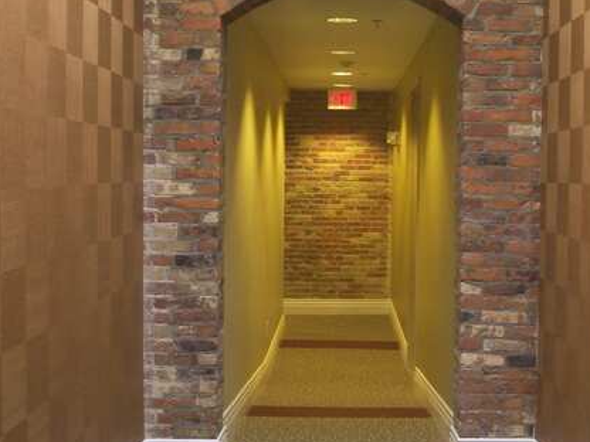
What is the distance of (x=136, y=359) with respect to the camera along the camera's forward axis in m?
3.93

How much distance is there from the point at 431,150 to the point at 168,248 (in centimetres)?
248

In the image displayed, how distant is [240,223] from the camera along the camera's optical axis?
5.43m

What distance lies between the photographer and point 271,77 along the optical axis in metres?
7.59

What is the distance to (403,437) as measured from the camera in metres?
4.81

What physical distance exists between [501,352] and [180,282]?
166 centimetres

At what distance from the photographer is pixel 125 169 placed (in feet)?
12.1

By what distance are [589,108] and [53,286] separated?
2.15m

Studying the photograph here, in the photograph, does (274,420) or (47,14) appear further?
(274,420)

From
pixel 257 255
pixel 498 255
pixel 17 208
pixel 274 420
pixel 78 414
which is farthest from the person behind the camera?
pixel 257 255

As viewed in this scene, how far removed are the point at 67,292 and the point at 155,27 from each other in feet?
5.29

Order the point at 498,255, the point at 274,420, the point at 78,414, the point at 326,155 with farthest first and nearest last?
the point at 326,155 → the point at 274,420 → the point at 498,255 → the point at 78,414

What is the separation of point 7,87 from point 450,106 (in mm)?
3145

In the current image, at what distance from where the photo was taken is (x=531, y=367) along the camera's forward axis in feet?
13.1

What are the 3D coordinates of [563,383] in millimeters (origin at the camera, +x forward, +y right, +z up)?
(3515, 1198, -725)

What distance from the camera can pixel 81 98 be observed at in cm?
306

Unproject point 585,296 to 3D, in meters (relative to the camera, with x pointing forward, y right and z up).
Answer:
(3.23, 1.19, -0.31)

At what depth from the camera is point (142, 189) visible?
4.02 metres

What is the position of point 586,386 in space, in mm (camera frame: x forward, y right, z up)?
(3175, 1176, -667)

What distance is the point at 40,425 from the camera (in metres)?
2.70

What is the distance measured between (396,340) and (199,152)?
189 inches

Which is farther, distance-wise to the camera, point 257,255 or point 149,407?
point 257,255

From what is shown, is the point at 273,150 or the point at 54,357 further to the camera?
the point at 273,150
